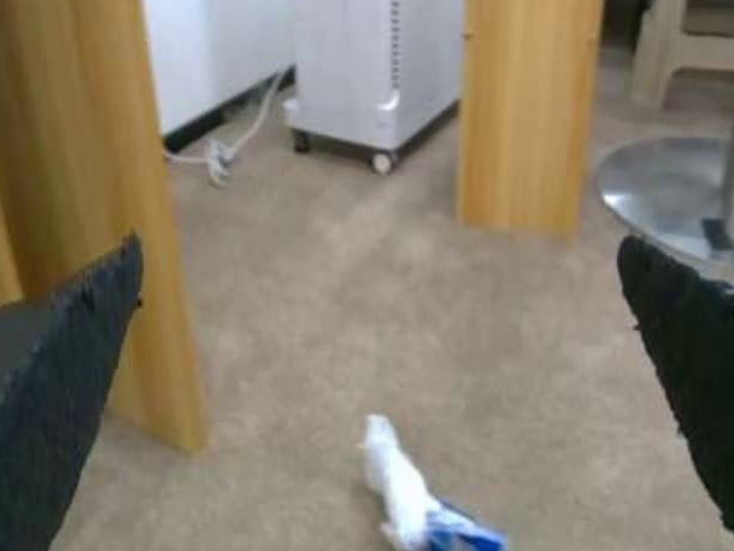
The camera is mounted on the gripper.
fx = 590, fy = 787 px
Pick the farther one: the tissue at pixel (414, 504) or pixel (295, 458). Tell me briefly.
Pixel (295, 458) is more distant.

Which is closer to where the photo was taken from, pixel (289, 513) or pixel (377, 98)? Tell me briefly.
Pixel (289, 513), I think.

Depth reading at pixel (483, 388) in cm? Tell me briefly.
Its depth is about 83.9 centimetres.

